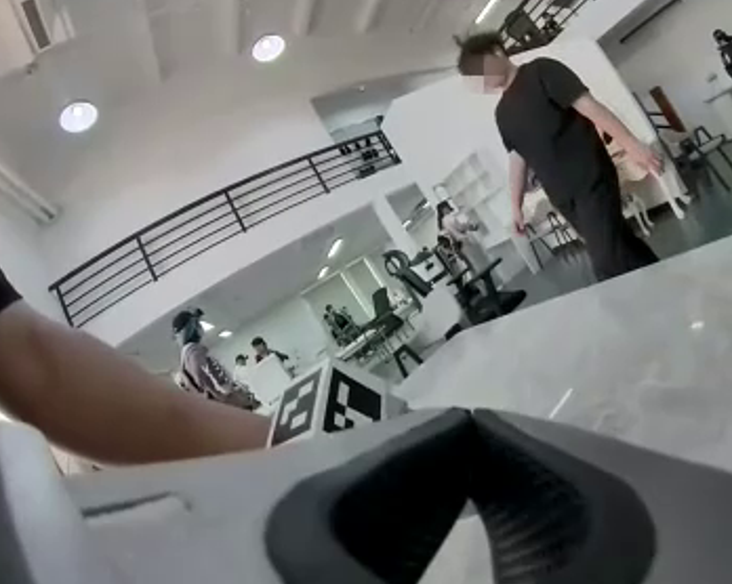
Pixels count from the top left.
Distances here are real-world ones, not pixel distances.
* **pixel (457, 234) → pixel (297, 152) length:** 3.54 metres.
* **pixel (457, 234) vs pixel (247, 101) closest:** Pixel (457, 234).
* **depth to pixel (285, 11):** 5.12 metres.
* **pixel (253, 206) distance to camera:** 5.55 metres.
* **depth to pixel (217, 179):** 5.49 metres.
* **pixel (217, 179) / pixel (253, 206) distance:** 0.84 metres.
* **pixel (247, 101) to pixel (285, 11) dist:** 1.98 metres.
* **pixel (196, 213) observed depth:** 5.30 metres.
